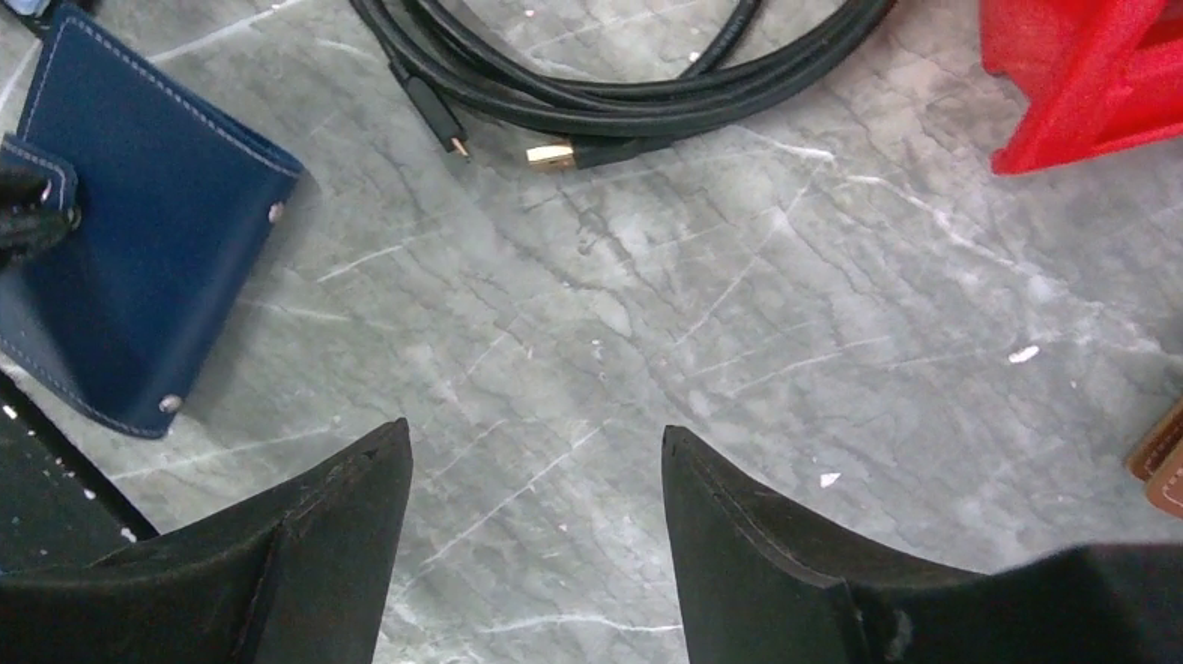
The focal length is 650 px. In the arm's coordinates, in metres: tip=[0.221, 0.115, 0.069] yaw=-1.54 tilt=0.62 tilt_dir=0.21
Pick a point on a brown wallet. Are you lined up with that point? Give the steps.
Brown wallet: pixel (1153, 461)
Going straight down, the gripper lands at: (565, 366)
Error right in the picture ~ 0.175 m
Error up in the picture ~ -0.023 m
Picture right, in the arm's axes = (cos(yaw), sin(yaw)) = (cos(-1.54), sin(-1.54)) = (0.031, -1.000)
Picture up, in the arm's axes = (-sin(yaw), cos(yaw)) = (1.000, 0.031)
Move = error right * picture right + error up * picture up = 0.175 * (0.031, -1.000) + (-0.023) * (1.000, 0.031) = (-0.018, -0.176) m
Target = tip + move = (0.221, 0.115) + (-0.018, -0.176) = (0.203, -0.061) m
Length of the move = sqrt((-0.018)**2 + (-0.176)**2) = 0.177 m
Lined up (within 0.02 m)? 0.177 >= 0.02, so no
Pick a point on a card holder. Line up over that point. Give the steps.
Card holder: pixel (105, 314)
Going straight down, the gripper lands at: (565, 366)
Error right in the picture ~ -0.145 m
Error up in the picture ~ 0.017 m
Picture right, in the arm's axes = (cos(yaw), sin(yaw)) = (cos(-1.54), sin(-1.54)) = (0.031, -1.000)
Picture up, in the arm's axes = (-sin(yaw), cos(yaw)) = (1.000, 0.031)
Move = error right * picture right + error up * picture up = -0.145 * (0.031, -1.000) + 0.017 * (1.000, 0.031) = (0.013, 0.146) m
Target = tip + move = (0.221, 0.115) + (0.013, 0.146) = (0.234, 0.261) m
Length of the move = sqrt(0.013**2 + 0.146**2) = 0.147 m
Lined up already (within 0.02 m)? 0.147 >= 0.02, so no
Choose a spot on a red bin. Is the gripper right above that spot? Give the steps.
Red bin: pixel (1087, 53)
Going straight down, the gripper lands at: (565, 366)
Error right in the picture ~ 0.104 m
Error up in the picture ~ 0.080 m
Picture right, in the arm's axes = (cos(yaw), sin(yaw)) = (cos(-1.54), sin(-1.54)) = (0.031, -1.000)
Picture up, in the arm's axes = (-sin(yaw), cos(yaw)) = (1.000, 0.031)
Move = error right * picture right + error up * picture up = 0.104 * (0.031, -1.000) + 0.080 * (1.000, 0.031) = (0.083, -0.102) m
Target = tip + move = (0.221, 0.115) + (0.083, -0.102) = (0.304, 0.013) m
Length of the move = sqrt(0.083**2 + (-0.102)**2) = 0.132 m
Lined up (within 0.02 m)? 0.132 >= 0.02, so no
